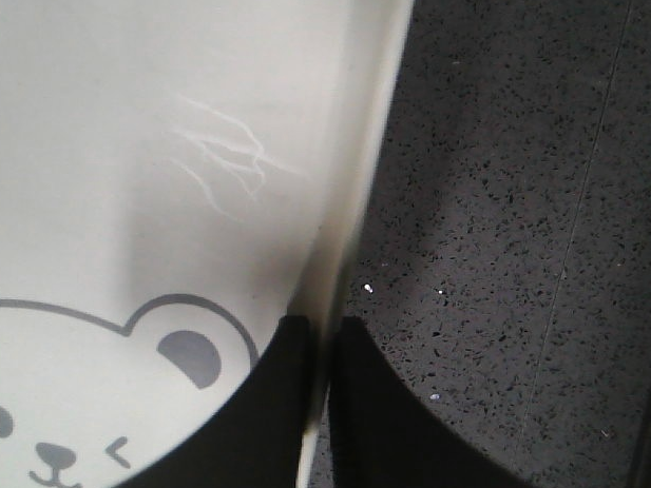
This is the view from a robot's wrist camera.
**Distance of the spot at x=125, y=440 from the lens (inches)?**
5.6 inches

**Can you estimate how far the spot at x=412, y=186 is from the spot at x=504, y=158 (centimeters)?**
5.0 centimeters

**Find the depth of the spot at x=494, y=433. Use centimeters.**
27.0 centimeters

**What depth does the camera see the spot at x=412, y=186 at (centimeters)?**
27.1 centimeters

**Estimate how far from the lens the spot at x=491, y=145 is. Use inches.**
10.7 inches

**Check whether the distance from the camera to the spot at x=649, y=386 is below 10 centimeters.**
nope

